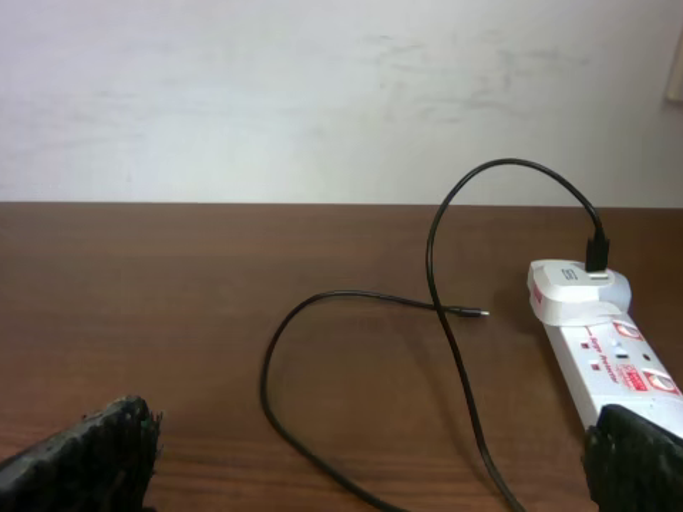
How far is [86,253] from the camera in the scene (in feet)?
1.775

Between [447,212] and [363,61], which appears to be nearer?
[363,61]

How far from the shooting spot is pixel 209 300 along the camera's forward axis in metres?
0.445

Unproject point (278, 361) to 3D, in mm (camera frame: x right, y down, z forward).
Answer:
(-48, 83, 366)

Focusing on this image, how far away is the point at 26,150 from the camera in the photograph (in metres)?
0.640

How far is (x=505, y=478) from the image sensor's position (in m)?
0.267

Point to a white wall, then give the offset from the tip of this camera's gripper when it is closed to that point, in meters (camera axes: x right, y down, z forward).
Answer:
(282,100), offset (-0.078, -0.225, 0.477)

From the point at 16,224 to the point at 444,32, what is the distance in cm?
58.4

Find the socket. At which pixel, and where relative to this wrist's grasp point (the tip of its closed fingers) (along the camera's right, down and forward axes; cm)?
[618, 357], offset (18.8, 3.7, 21.5)

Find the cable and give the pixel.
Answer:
(440, 305)

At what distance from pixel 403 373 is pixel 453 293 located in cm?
12.1

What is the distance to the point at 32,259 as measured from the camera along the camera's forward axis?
0.533 meters

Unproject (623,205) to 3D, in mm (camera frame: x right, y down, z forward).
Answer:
(379, -68, 589)

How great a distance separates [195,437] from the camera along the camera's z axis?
0.308m

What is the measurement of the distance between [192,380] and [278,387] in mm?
66

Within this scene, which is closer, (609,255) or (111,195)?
(609,255)

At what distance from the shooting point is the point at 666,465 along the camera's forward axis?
0.068 meters

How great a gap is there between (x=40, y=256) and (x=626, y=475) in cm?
60.2

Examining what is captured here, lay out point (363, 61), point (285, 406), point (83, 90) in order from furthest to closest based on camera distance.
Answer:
point (83, 90) → point (363, 61) → point (285, 406)

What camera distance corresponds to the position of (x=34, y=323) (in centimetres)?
42.8
